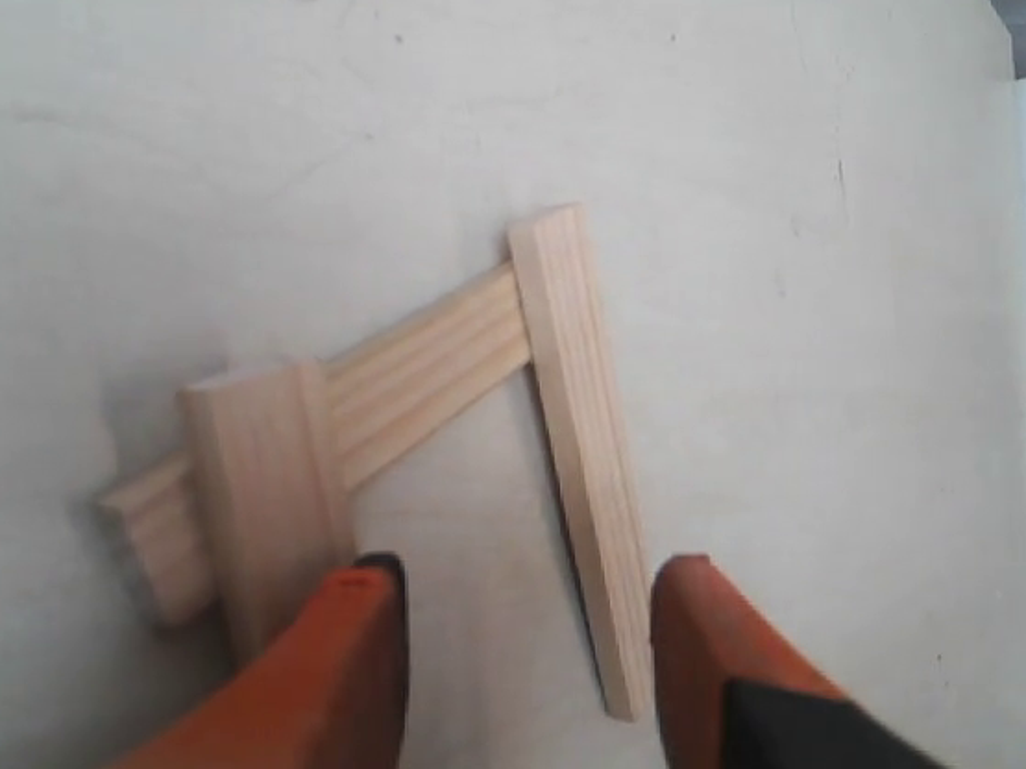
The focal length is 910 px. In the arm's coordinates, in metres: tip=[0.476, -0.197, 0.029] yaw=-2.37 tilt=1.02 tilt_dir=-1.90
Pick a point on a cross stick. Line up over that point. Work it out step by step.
Cross stick: at (424, 372)
Going straight down, the gripper lands at: (327, 585)
Offset right in the image: about 0.018 m
Offset up in the image: about 0.034 m
Image right, in the arm's axes = (cos(yaw), sin(yaw)) = (cos(-2.37), sin(-2.37)) = (-0.717, -0.697)
Image up, in the arm's axes = (-sin(yaw), cos(yaw)) = (0.697, -0.717)
Move = offset right * image right + offset up * image up = 0.018 * (-0.717, -0.697) + 0.034 * (0.697, -0.717) = (0.011, -0.037) m
Target = tip + move = (0.476, -0.197) + (0.011, -0.037) = (0.487, -0.234) m
Length of the move = sqrt(0.011^2 + (-0.037)^2) = 0.039 m
Lined up to begin with (within 0.02 m)? 0.039 >= 0.02, so no
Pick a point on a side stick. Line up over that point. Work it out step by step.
Side stick: at (586, 455)
Going straight down, the gripper lands at: (327, 585)
Offset right in the image: about 0.061 m
Offset up in the image: about 0.019 m
Image right, in the arm's axes = (cos(yaw), sin(yaw)) = (cos(-2.37), sin(-2.37)) = (-0.717, -0.697)
Image up, in the arm's axes = (-sin(yaw), cos(yaw)) = (0.697, -0.717)
Move = offset right * image right + offset up * image up = 0.061 * (-0.717, -0.697) + 0.019 * (0.697, -0.717) = (-0.030, -0.056) m
Target = tip + move = (0.476, -0.197) + (-0.030, -0.056) = (0.446, -0.253) m
Length of the move = sqrt((-0.030)^2 + (-0.056)^2) = 0.064 m
Lined up to begin with (within 0.02 m)? 0.064 >= 0.02, so no
